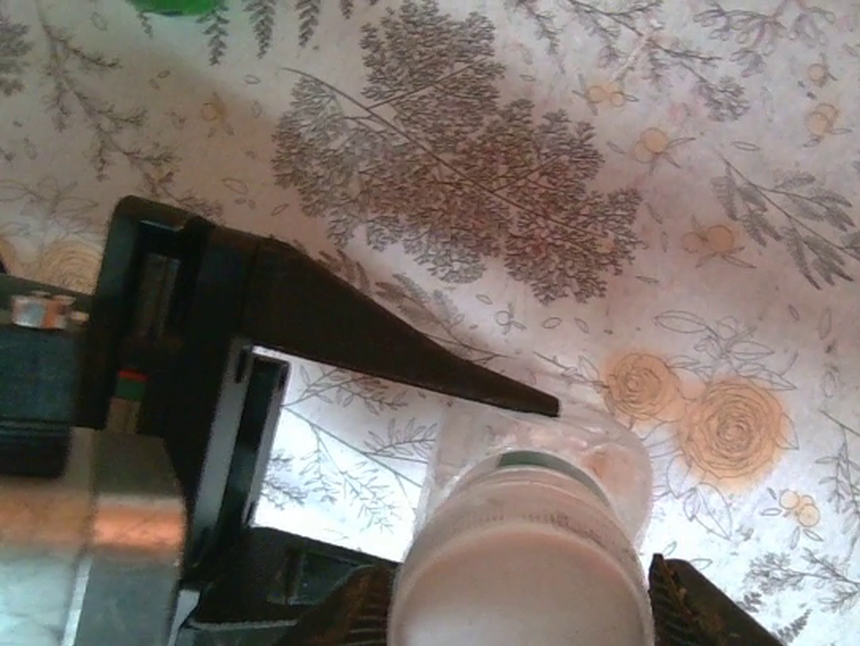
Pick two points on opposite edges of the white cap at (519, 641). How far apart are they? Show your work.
True span ≈ 3.7 cm
Opposite edges: (389, 641), (649, 641)
Span in pixels = 649 - 389 = 260 px
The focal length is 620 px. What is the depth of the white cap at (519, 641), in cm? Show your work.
Depth = focal length · true span / span in pixels = 620 · 3.7 / 260 = 8.8 cm
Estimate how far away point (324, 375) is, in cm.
25.5
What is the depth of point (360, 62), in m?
0.250
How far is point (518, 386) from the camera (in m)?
0.151
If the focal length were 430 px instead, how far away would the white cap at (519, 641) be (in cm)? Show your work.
Depth = focal length · true span / span in pixels = 430 · 3.7 / 260 = 6.1 cm
